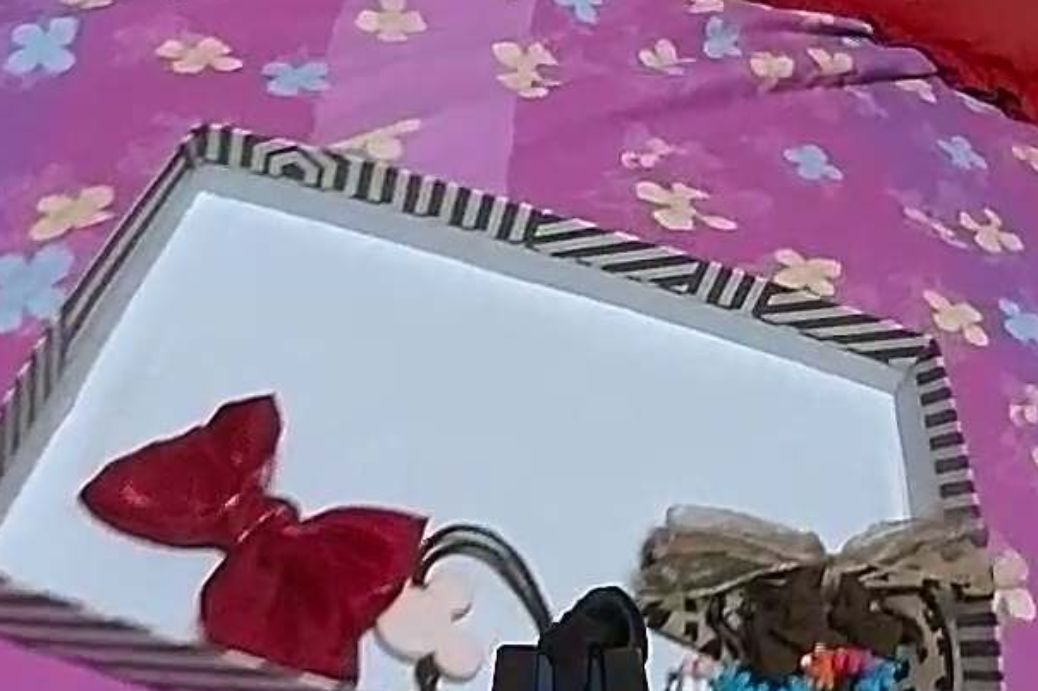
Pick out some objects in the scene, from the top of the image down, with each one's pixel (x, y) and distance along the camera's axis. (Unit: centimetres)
red bow hair clip: [291, 588]; 29.3 cm
brown scrunchie: [775, 621]; 33.2 cm

